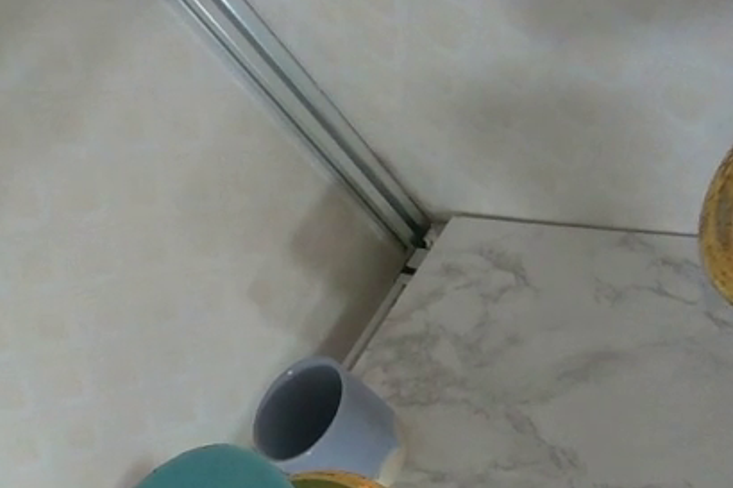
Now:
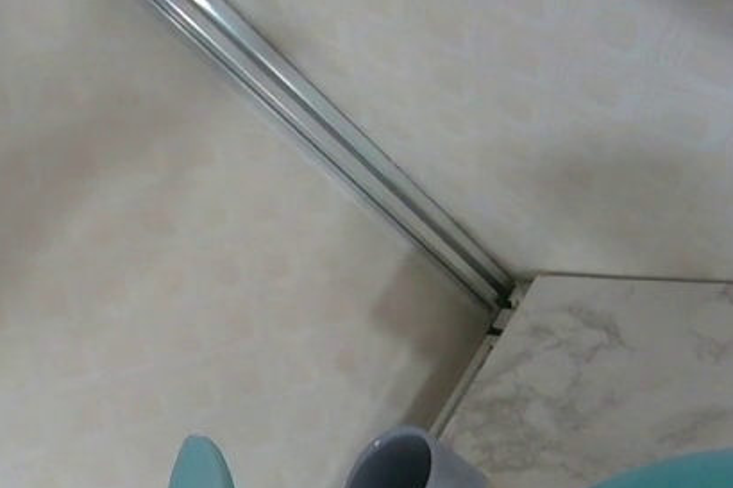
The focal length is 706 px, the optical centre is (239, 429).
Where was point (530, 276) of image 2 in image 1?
[445, 217]
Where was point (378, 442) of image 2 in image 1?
[290, 371]
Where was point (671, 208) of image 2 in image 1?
[583, 151]
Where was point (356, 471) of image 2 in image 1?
[267, 399]
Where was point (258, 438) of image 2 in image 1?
[169, 366]
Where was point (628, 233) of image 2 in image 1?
[541, 175]
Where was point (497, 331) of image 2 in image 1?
[411, 270]
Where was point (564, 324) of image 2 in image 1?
[475, 265]
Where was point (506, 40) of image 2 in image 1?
out of view
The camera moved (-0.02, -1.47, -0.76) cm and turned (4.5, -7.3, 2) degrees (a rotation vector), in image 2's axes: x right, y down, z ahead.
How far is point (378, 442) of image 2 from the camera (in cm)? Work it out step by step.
Same point in image 1: (290, 371)
Lens distortion: small
Without the rotation = (290, 371) rotated by (-4.5, 7.3, -2) degrees = (380, 423)
Disparity in y = 423 - 442 = -19 px
Pixels from centre = 423 - 429 = -6 px
Depth = (focal length * move down - pixels from centre * move ahead) / disparity = (706 * (-1.47) - (-6) * (-0.76)) / (-19) = (-1037.82 - 4.56) / (-19) = -1042.38 / (-19) = 54.9 cm
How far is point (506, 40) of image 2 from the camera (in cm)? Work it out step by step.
Same point in image 1: out of view, so can't triangulate
Estimated depth ≈ 39.2 cm
